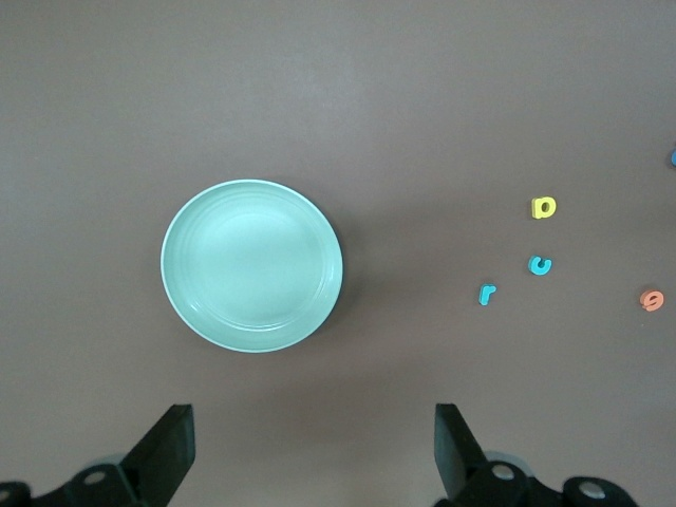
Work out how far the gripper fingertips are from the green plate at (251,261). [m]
0.322m

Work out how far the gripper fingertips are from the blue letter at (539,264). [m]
0.416m

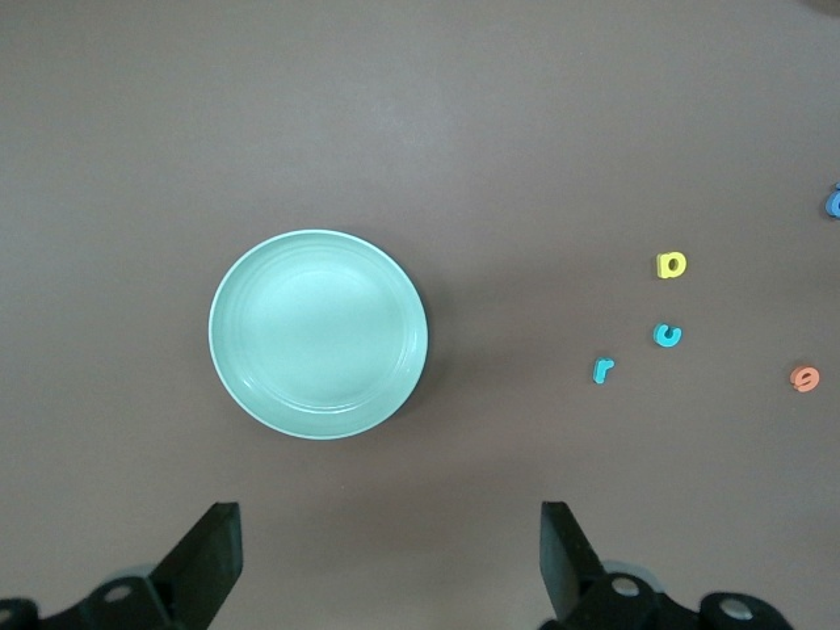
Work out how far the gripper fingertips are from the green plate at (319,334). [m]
0.334m

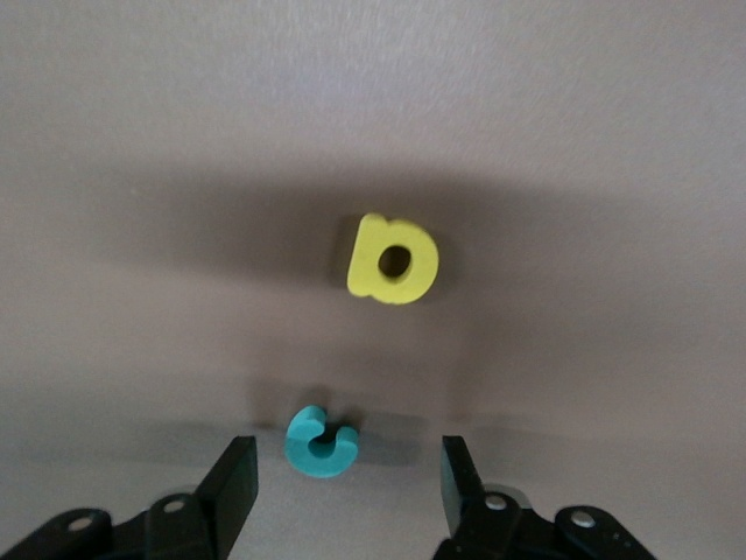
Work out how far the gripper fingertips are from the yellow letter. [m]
0.084m

